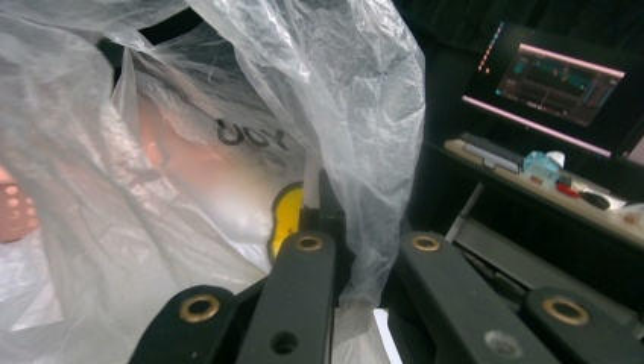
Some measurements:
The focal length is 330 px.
1. Which one is deeper in the image, pixel [621, 285] or pixel [410, 317]?
pixel [621, 285]
2. Range to pixel [359, 125]?
~89 millimetres
3. Is pixel [401, 320] further back in the scene than pixel [602, 149]?
no
